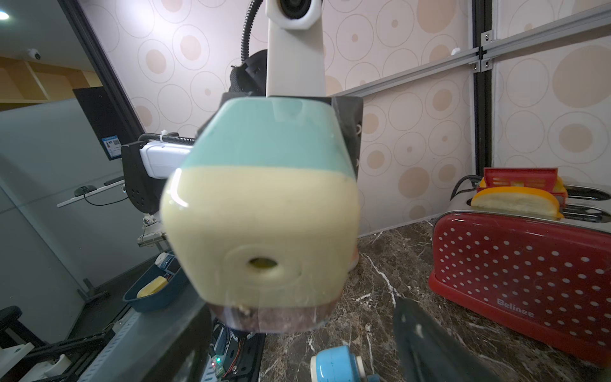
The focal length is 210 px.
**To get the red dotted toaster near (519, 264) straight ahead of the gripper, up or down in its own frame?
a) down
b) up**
a

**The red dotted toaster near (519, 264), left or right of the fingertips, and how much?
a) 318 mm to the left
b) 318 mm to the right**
b

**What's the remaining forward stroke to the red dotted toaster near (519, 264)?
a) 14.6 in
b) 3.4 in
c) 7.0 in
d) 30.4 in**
c

